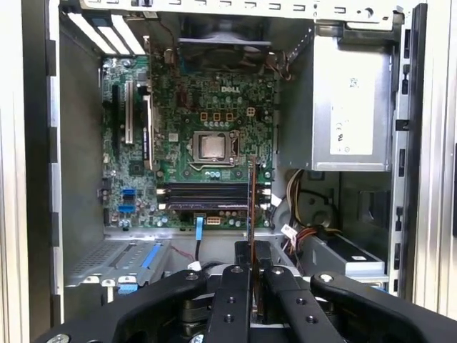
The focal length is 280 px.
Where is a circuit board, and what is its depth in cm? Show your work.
Location: (213, 118)
Endpoints: (103, 140), (272, 145)
Span in the image = √((272 − 103)² + (145 − 140)²) = 169 px
True span ≈ 24.4 cm
Depth = focal length × true span ÷ span in the image = 280 × 24.4 ÷ 169 = 40.4 cm
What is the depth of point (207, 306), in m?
0.107
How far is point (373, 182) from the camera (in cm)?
32.0
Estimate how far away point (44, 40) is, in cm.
24.2
